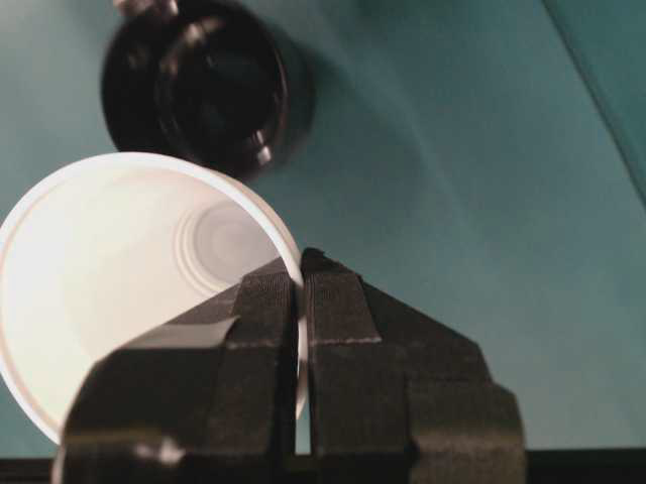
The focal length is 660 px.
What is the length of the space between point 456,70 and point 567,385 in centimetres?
15.7

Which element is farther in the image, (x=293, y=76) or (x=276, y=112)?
(x=276, y=112)

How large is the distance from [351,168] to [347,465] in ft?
0.811

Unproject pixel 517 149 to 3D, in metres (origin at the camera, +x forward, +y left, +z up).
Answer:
(0.294, -0.089, 0.046)

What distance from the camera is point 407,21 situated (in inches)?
11.39

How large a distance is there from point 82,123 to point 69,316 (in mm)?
182

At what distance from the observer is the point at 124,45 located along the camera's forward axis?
25.8 centimetres

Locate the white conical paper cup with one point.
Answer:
(122, 283)

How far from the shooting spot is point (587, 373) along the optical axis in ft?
1.016

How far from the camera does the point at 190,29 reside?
27.9 centimetres

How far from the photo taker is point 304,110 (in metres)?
0.284

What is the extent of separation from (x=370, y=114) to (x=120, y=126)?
0.111m

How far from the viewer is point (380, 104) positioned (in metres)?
0.299

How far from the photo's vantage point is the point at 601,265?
299mm

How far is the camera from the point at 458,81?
0.291 metres

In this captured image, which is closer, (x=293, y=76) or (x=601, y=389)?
(x=293, y=76)

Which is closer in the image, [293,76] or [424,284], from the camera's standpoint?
[293,76]

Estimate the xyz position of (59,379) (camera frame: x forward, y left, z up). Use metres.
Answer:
(0.166, 0.066, -0.033)
